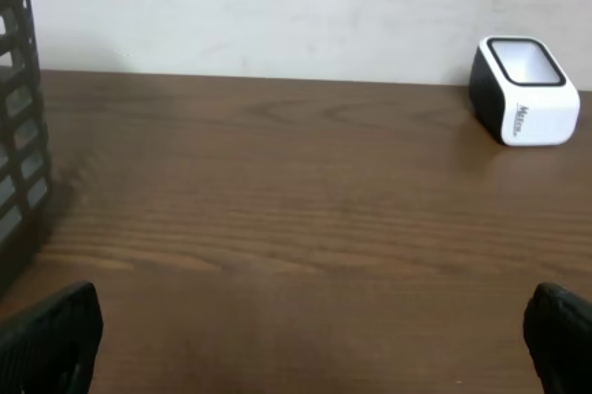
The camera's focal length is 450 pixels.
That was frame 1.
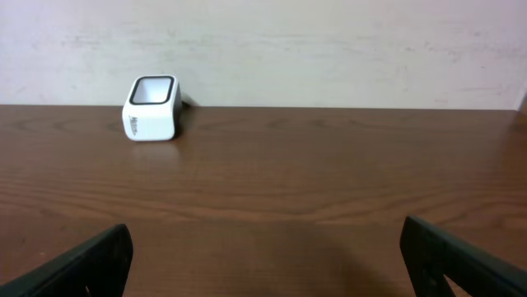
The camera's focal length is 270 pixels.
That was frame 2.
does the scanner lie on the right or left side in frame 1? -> Right.
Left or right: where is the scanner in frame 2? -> Left.
